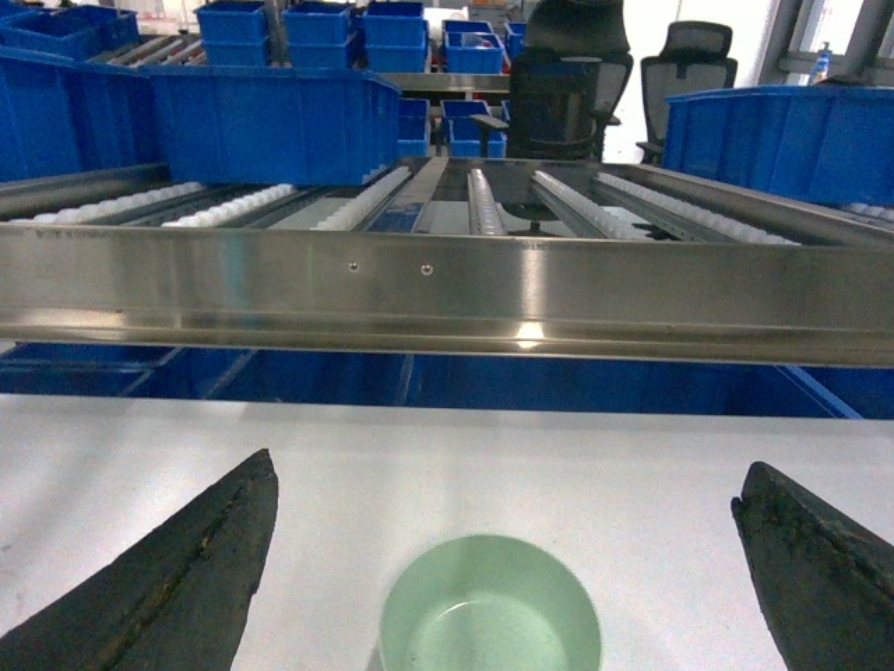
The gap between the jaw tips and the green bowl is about 0.29 m.
